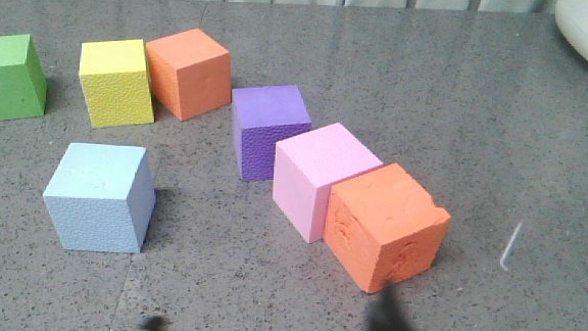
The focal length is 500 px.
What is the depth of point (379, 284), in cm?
36.3
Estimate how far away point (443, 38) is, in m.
0.65
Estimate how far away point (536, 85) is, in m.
0.58
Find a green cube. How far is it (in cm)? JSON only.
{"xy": [0, 74], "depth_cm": 47.5}
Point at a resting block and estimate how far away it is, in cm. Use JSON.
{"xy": [100, 196], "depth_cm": 35.3}
